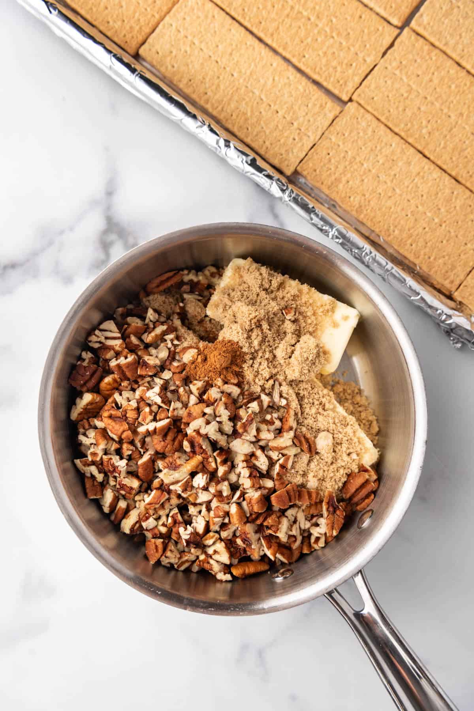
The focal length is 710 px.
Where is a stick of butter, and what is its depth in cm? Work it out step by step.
Pixel: (328, 322)
Edge pixels: (223, 274), (351, 335)
Size in pixels = √((351 - 223)² + (335 - 274)²) = 142 px
Actual size ≈ 8.8 cm
Depth = focal length · actual size / size in pixels = 710 · 8.8 / 142 = 44.0 cm
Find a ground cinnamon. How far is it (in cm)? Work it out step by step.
Pixel: (217, 362)
Edge pixels: (185, 371), (243, 355)
Size in pixels = √((243 - 185)² + (371 - 355)²) = 60 px
Actual size ≈ 3.5 cm
Depth = focal length · actual size / size in pixels = 710 · 3.5 / 60 = 41.4 cm
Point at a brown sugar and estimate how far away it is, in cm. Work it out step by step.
Pixel: (296, 367)
Edge pixels: (240, 265), (351, 470)
Size in pixels = √((351 - 240)² + (470 - 265)²) = 233 px
Actual size ≈ 14.1 cm
Depth = focal length · actual size / size in pixels = 710 · 14.1 / 233 = 43.0 cm
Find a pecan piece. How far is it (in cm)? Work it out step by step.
Pixel: (332, 515)
Edge pixels: (329, 490), (334, 537)
Size in pixels = √((334 - 329)² + (537 - 490)²) = 47 px
Actual size ≈ 2.7 cm
Depth = focal length · actual size / size in pixels = 710 · 2.7 / 47 = 40.8 cm
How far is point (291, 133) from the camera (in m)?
0.480
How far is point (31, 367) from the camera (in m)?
0.484
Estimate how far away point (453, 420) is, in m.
0.493
